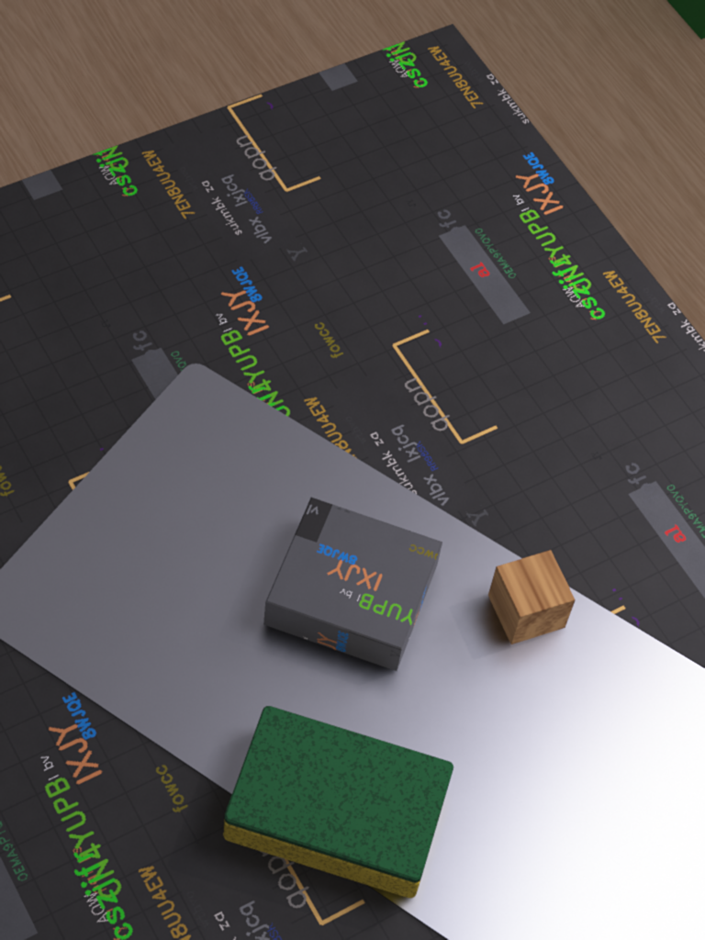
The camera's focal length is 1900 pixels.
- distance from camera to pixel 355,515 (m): 1.09
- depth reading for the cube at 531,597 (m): 1.06
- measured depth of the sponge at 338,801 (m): 0.99
